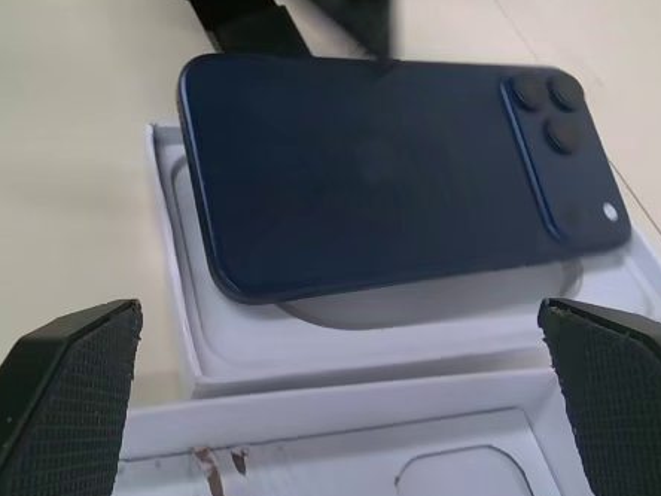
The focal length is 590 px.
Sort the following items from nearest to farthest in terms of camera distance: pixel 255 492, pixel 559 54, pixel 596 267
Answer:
pixel 255 492
pixel 596 267
pixel 559 54

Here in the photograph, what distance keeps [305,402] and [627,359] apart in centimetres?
8.7

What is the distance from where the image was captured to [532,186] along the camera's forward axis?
0.196m

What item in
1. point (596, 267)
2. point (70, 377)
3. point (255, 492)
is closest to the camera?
point (70, 377)

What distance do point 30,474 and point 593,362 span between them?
7.6 cm

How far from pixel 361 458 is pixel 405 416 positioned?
0.018 meters

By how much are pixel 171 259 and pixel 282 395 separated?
0.153 feet

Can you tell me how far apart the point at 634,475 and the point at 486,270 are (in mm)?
106

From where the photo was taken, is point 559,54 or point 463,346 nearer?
point 463,346

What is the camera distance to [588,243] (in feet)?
0.640

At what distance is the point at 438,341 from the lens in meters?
0.174

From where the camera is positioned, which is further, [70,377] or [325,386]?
[325,386]

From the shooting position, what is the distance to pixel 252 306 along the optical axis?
0.520ft

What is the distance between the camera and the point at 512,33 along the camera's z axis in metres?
0.347

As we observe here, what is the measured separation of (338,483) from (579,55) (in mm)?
301

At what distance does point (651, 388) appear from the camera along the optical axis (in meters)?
0.073

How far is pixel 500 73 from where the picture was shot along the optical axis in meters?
0.211

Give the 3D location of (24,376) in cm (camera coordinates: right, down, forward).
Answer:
(-3.6, 1.5, 6.6)

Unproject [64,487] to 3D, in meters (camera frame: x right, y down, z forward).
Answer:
(-0.031, 0.028, 0.065)

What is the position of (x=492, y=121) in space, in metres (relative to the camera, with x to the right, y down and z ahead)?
(0.053, -0.042, 0.201)

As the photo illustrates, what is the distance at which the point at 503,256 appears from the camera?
0.182 metres

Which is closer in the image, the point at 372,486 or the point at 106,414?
the point at 106,414

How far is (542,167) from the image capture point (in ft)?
0.651
